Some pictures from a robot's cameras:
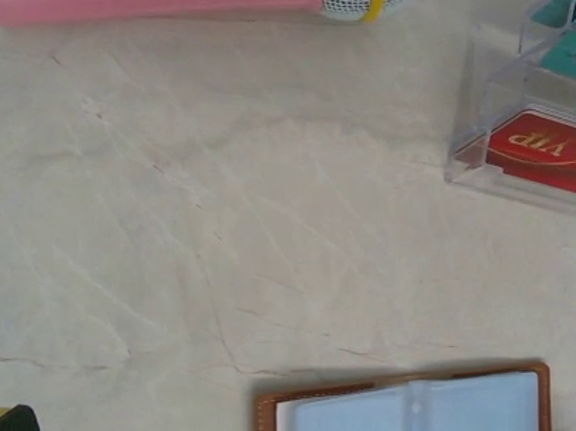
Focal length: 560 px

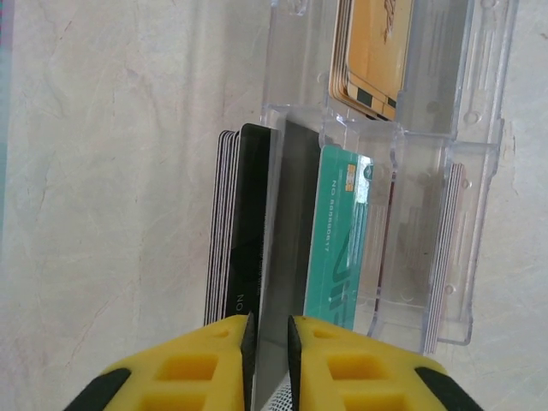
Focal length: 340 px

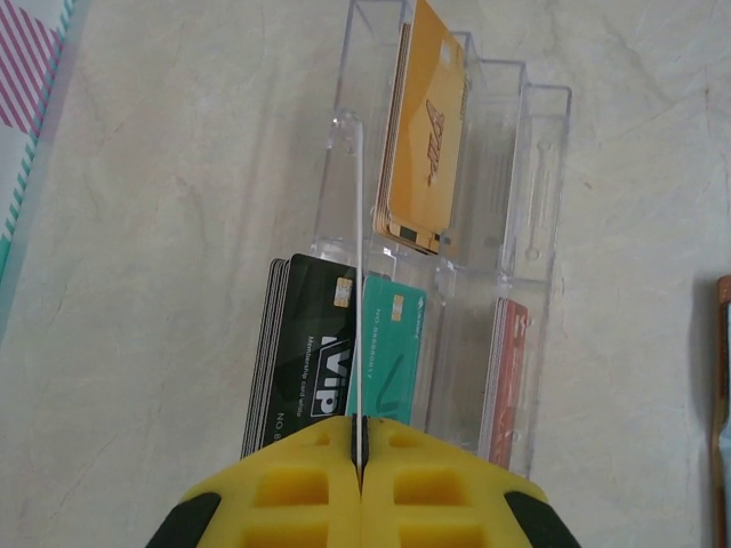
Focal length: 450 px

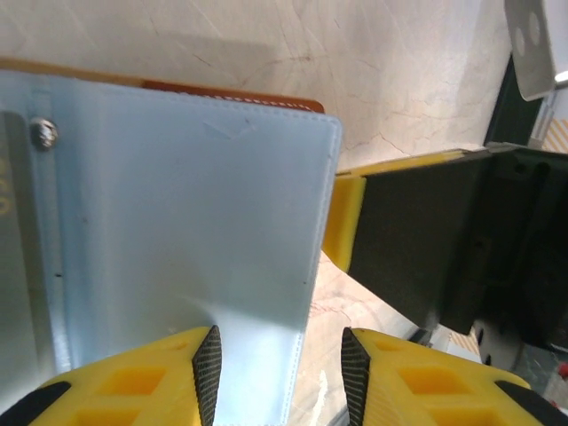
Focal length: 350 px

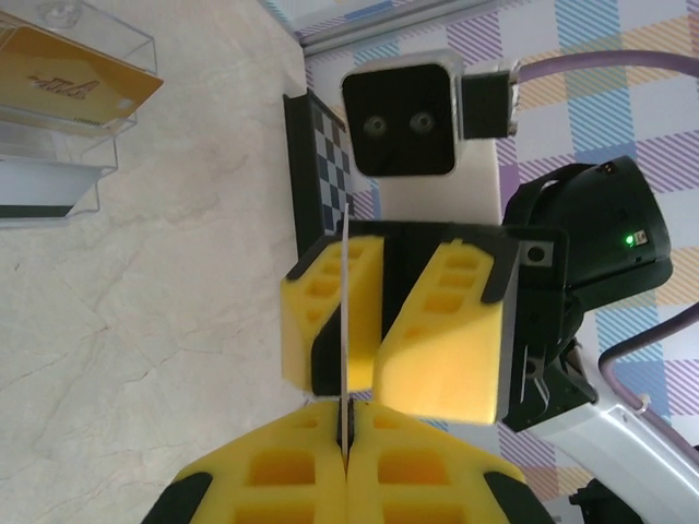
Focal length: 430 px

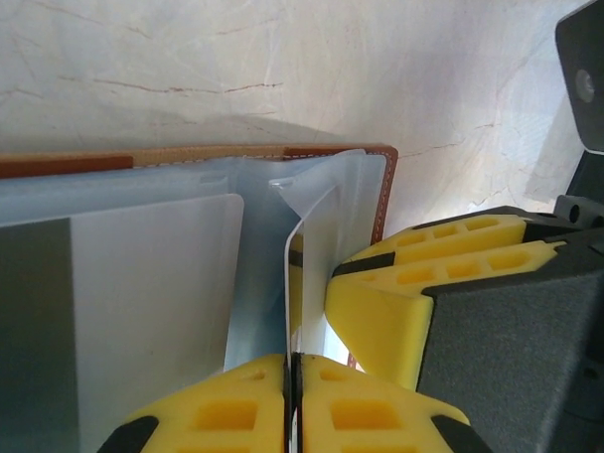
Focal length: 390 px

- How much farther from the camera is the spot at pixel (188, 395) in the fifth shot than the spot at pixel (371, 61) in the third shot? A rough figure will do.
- 11 centimeters.
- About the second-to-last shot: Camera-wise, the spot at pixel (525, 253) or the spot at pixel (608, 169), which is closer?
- The spot at pixel (525, 253).
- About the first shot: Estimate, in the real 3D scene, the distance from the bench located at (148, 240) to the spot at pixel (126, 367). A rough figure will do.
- 6 centimeters.
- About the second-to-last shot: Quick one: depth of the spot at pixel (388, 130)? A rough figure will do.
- 16 centimeters.
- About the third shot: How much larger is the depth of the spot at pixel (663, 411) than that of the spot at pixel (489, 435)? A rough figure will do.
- 3 centimeters.
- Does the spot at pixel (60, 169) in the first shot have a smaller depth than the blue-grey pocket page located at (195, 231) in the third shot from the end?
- Nope.
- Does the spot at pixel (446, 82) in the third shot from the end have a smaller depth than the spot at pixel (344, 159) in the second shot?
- Nope.
